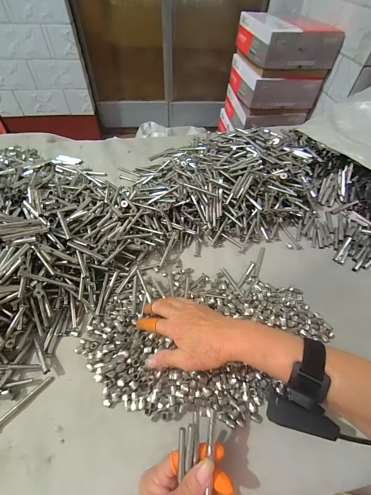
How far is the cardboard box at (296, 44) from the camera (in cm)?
101.5
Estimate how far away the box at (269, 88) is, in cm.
112.4
